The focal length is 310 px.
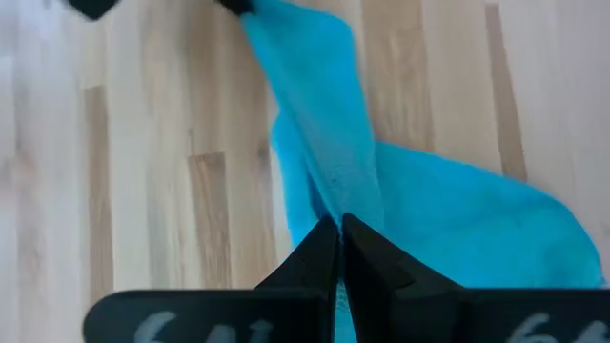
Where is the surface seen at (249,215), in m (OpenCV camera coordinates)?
(-0.051, 0.035, 0.268)

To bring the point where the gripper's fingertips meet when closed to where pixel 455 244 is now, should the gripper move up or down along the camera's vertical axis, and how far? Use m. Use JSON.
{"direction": "down", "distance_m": 0.030}

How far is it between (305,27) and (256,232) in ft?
0.580

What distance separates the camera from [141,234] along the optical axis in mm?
296

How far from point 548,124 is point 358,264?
0.214 m

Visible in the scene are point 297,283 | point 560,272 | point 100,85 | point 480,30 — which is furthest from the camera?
point 100,85

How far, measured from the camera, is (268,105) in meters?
0.267

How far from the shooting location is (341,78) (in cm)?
24.2

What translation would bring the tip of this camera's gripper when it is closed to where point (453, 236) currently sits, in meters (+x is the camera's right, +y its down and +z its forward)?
(0.094, 0.025, 0.111)

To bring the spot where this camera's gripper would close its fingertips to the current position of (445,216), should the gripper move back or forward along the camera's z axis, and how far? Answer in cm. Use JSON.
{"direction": "forward", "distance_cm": 11.3}

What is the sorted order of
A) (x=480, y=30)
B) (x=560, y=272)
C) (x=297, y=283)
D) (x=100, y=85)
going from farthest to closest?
(x=100, y=85) > (x=480, y=30) > (x=560, y=272) > (x=297, y=283)

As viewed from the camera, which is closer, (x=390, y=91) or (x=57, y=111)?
(x=390, y=91)

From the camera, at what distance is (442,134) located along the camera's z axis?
0.230 metres

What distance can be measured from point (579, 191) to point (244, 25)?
28.8 centimetres

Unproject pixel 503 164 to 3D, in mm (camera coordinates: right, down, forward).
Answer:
(140, -8, 219)

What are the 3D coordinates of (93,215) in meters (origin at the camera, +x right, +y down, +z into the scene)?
(-0.219, 0.042, 0.313)

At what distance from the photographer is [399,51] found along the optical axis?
0.789 ft

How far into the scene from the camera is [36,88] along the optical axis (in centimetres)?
34.0

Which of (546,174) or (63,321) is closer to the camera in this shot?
(546,174)

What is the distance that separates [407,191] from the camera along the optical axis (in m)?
0.230

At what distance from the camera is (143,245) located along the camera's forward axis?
0.969ft

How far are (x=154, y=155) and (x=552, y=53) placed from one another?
1.100 feet

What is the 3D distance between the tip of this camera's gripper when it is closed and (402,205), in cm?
13.5

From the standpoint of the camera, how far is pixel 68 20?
331 millimetres

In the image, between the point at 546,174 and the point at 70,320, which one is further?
the point at 70,320

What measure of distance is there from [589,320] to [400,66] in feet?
0.762

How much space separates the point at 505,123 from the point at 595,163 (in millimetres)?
61
